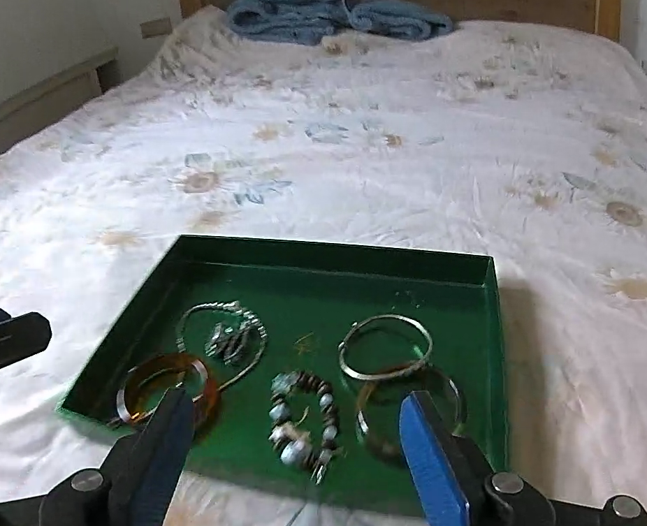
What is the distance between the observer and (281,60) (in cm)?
124.4

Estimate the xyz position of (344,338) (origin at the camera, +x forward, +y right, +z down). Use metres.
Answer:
(0.338, 0.017, 0.059)

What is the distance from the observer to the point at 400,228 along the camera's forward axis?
452 millimetres

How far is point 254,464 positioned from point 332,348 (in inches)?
4.38

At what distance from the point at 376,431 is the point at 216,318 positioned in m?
0.173

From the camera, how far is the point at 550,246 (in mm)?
407

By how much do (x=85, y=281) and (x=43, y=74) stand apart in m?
1.607

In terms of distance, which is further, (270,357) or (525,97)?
(525,97)

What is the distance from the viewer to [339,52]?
1259mm

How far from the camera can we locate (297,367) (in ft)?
1.043

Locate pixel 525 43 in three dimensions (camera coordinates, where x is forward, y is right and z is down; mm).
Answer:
(1123, 639, -692)

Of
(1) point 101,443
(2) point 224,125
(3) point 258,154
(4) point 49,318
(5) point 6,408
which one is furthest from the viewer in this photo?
(2) point 224,125

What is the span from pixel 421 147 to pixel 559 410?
45.3 cm

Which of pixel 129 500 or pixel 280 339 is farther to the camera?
pixel 280 339

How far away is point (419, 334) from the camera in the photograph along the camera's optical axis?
1.097 ft

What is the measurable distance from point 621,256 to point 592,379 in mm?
185

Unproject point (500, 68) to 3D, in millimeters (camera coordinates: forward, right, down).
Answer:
(1040, 495, -540)

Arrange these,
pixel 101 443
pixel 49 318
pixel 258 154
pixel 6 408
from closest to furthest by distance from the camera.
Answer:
pixel 101 443, pixel 6 408, pixel 49 318, pixel 258 154

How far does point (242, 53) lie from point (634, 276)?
131.0 centimetres

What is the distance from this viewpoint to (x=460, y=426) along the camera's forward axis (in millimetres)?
263

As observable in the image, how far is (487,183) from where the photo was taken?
52.1cm

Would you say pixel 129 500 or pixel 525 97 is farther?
pixel 525 97

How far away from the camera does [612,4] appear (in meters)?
1.199
